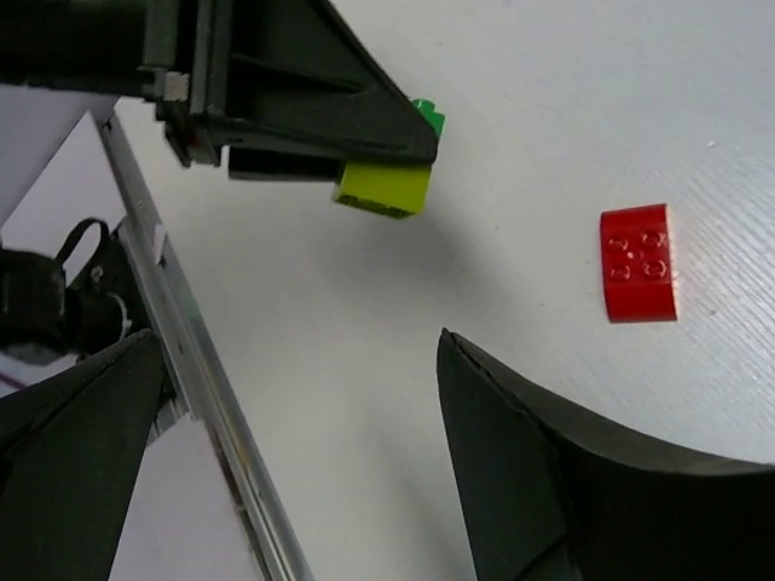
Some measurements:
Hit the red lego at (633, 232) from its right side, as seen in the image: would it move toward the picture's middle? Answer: yes
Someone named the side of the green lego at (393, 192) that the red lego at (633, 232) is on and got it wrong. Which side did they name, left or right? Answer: left
